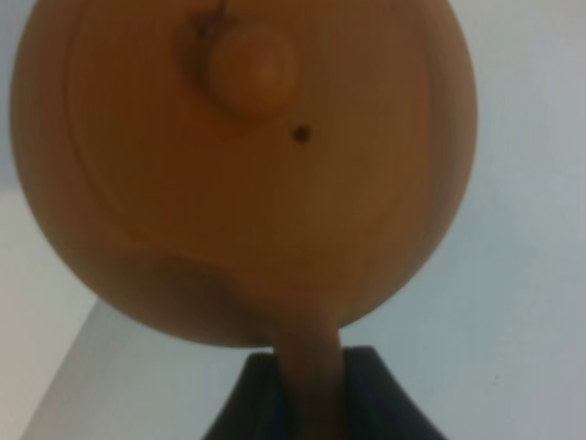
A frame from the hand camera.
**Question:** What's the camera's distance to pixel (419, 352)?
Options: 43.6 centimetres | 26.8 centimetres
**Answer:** 43.6 centimetres

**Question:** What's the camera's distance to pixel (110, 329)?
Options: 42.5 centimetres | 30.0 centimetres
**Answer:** 42.5 centimetres

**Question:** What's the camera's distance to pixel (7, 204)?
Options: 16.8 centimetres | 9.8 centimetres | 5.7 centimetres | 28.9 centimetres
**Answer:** 28.9 centimetres

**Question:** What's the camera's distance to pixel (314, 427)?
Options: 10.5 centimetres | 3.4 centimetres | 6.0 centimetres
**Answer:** 10.5 centimetres

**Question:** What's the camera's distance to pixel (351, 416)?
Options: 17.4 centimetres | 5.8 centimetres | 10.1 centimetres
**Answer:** 10.1 centimetres

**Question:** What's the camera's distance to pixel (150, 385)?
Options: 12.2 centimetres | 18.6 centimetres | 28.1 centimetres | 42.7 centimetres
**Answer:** 42.7 centimetres

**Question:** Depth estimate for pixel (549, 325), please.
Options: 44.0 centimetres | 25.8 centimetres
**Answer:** 44.0 centimetres

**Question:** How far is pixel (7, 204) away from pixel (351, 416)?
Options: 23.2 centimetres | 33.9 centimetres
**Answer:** 23.2 centimetres

